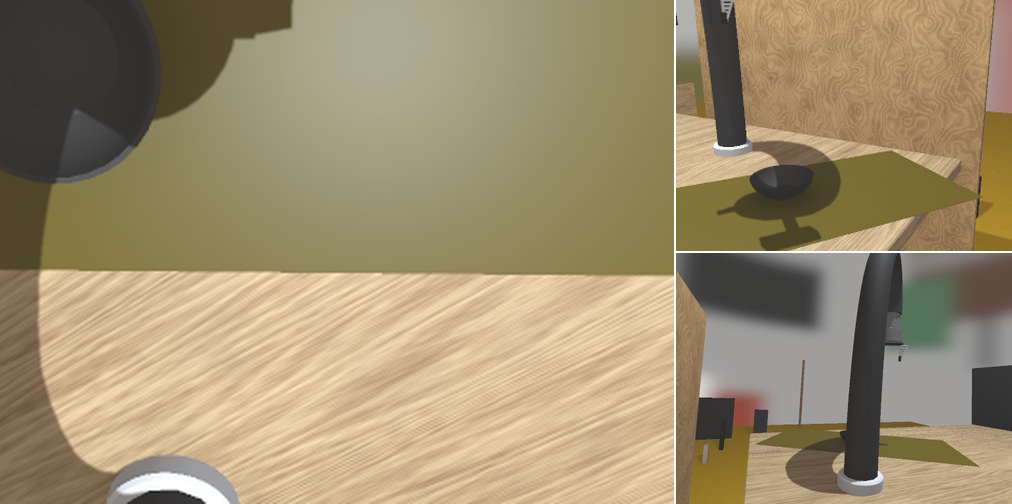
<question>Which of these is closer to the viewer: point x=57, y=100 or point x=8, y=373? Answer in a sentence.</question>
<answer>Between point x=57, y=100 and point x=8, y=373, the one that comes first in depth is point x=57, y=100.</answer>
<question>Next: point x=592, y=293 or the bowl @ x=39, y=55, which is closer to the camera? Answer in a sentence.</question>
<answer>Looking at point x=592, y=293 and the bowl @ x=39, y=55, the camera sits closer to the bowl @ x=39, y=55.</answer>
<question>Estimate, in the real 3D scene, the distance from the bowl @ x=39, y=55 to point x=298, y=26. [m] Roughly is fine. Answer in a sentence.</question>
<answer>The distance of the bowl @ x=39, y=55 from point x=298, y=26 is about 0.13 m.</answer>
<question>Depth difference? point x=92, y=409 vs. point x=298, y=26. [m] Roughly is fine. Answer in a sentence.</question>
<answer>The extra depth of point x=92, y=409 over point x=298, y=26 is 0.08 m.</answer>
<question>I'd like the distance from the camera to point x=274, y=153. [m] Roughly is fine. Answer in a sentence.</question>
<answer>The camera sees point x=274, y=153 at a depth of 0.37 m.</answer>
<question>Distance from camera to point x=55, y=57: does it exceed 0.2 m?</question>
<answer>yes</answer>
